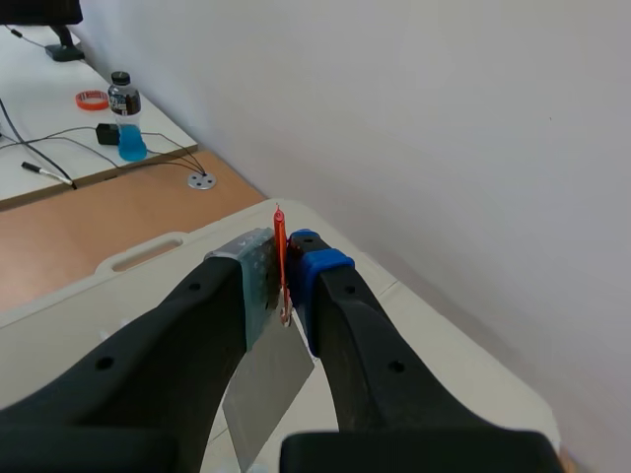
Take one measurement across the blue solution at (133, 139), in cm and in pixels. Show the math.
True span ≈ 9.1 cm
Opposite edges: (133, 125), (133, 161)
Span in pixels = 161 - 125 = 36 px
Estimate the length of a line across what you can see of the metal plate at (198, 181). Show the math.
True span ≈ 7.1 cm
Opposite edges: (187, 180), (215, 182)
Span in pixels = √((215 - 187)² + (182 - 180)²) = 28 px
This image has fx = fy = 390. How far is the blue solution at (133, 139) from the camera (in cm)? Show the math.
Distance from the camera = focal length × true span / span in pixels = 390 × 9.1 / 36 = 98.6 cm
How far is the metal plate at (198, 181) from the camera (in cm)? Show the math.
Distance from the camera = focal length × true span / span in pixels = 390 × 7.1 / 28 = 98.9 cm
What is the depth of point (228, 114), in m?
0.985
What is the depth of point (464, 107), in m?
0.564
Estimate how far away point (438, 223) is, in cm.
67.7
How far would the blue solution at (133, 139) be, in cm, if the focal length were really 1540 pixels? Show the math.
Distance from the camera = focal length × true span / span in pixels = 1540 × 9.1 / 36 = 389.3 cm
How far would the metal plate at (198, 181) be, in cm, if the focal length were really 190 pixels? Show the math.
Distance from the camera = focal length × true span / span in pixels = 190 × 7.1 / 28 = 48.2 cm
